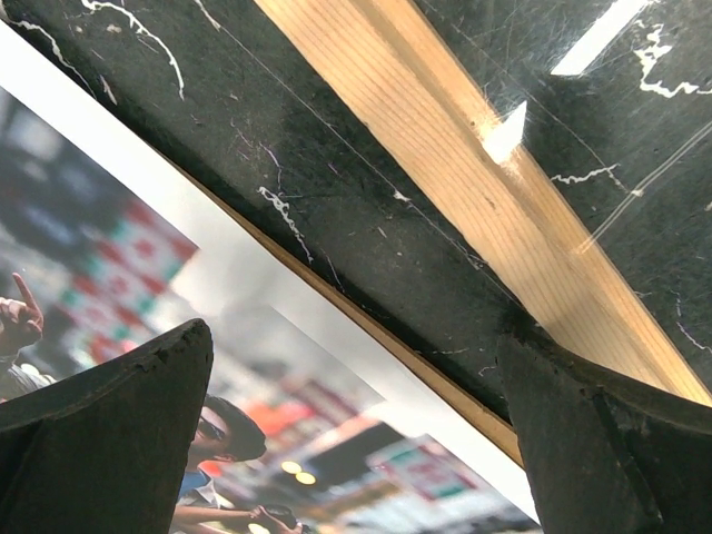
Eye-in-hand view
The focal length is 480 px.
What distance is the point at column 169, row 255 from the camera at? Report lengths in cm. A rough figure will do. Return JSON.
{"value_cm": 15}
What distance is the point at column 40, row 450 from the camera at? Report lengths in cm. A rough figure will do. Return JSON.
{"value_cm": 7}
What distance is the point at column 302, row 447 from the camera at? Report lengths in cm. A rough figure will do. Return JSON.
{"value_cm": 20}
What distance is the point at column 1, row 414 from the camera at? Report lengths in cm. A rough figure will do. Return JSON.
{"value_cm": 8}
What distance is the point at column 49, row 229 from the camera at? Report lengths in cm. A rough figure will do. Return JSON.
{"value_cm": 15}
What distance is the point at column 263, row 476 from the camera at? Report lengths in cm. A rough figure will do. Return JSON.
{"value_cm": 21}
